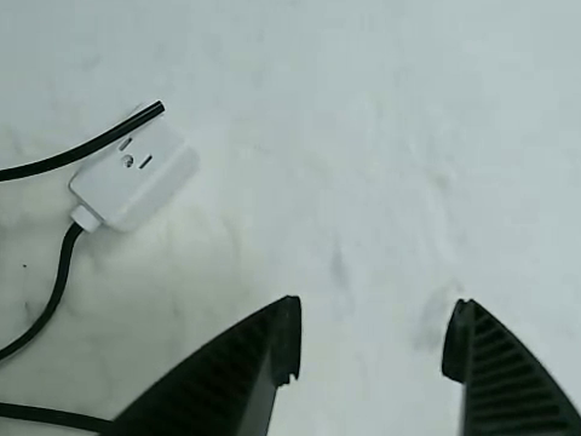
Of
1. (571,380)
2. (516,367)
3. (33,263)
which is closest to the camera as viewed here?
(516,367)

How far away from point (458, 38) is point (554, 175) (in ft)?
0.251

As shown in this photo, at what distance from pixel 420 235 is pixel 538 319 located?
5.8 centimetres

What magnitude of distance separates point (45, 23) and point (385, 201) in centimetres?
17.9

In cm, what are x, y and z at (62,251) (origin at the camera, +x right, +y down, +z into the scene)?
(-9.4, 1.4, 23.5)

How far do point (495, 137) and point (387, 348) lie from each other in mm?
103

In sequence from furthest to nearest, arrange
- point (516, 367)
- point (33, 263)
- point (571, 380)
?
point (33, 263) > point (571, 380) > point (516, 367)

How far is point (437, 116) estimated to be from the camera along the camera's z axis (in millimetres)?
240

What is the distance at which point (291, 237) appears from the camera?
0.232 m

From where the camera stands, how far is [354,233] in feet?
0.755

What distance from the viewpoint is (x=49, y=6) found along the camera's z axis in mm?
273

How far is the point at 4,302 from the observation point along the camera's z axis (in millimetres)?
237

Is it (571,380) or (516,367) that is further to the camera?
(571,380)

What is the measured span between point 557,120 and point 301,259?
128mm

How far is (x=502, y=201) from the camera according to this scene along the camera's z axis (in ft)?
0.746

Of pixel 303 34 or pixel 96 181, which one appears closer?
pixel 96 181

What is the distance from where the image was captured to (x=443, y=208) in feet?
0.752

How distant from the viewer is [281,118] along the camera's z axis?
24.7cm

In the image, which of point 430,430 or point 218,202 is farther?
point 218,202

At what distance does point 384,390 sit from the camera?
0.212 metres

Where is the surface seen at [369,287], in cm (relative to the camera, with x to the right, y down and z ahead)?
(3.3, 2.9, 22.3)

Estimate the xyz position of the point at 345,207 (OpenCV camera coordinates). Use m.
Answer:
(0.024, -0.004, 0.233)

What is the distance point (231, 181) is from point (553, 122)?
5.66 inches
